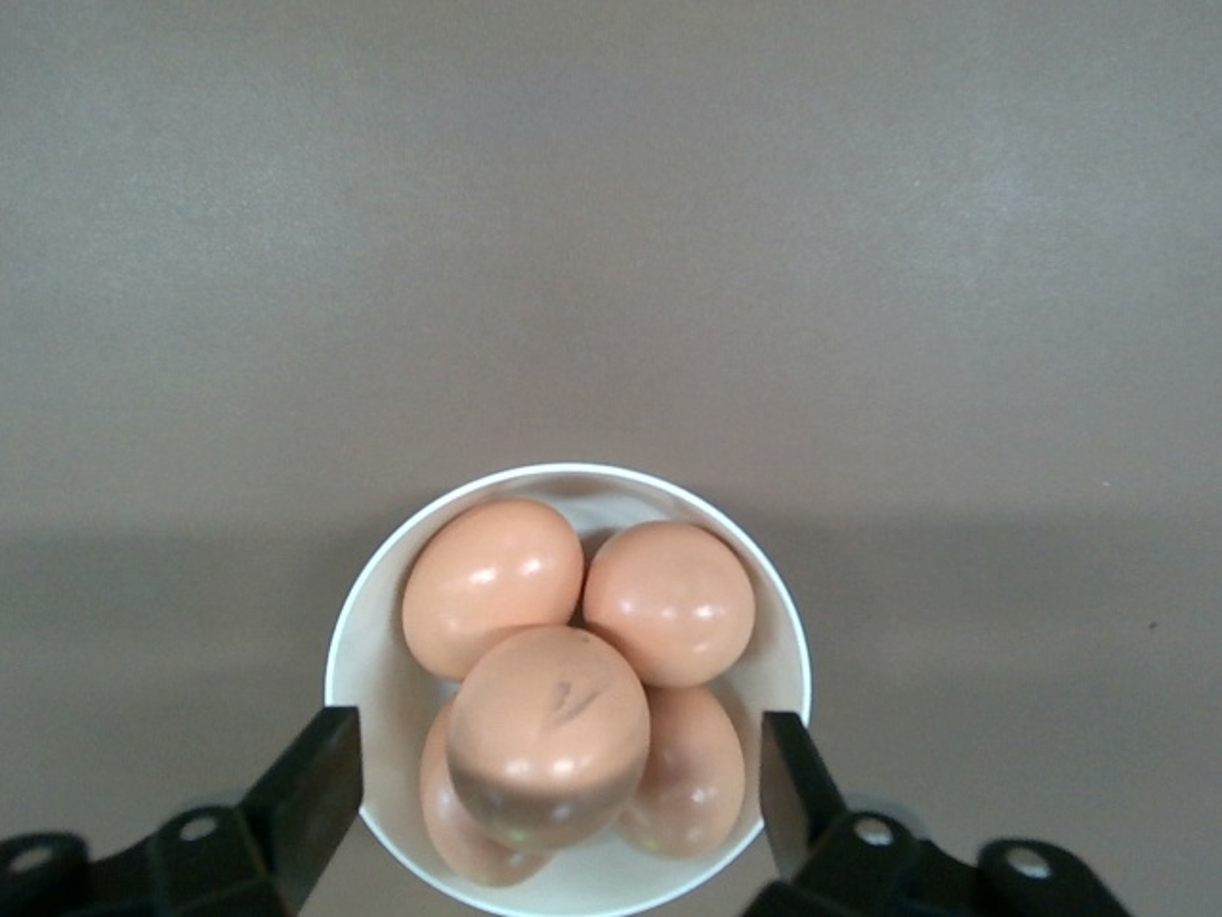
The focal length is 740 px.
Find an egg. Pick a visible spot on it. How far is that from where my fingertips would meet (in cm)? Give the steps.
Where the fingertips would meet: pixel (566, 730), depth ≈ 16.4 cm
Egg: pixel (503, 568), depth ≈ 17.9 cm
Forward = object depth − fingertip depth = 17.9 − 16.4 = 1.5 cm
Right of the fingertips ≈ -1.6 cm
Down from the fingertips ≈ -3.4 cm
Total distance = √(forward² + right² + down²) = √(1.5² + (-1.6)² + (-3.4)²) = 4.0 cm
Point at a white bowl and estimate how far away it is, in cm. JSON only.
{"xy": [600, 877], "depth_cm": 19.1}
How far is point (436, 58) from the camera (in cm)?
20.4
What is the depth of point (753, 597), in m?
0.186
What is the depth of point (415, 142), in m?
0.207
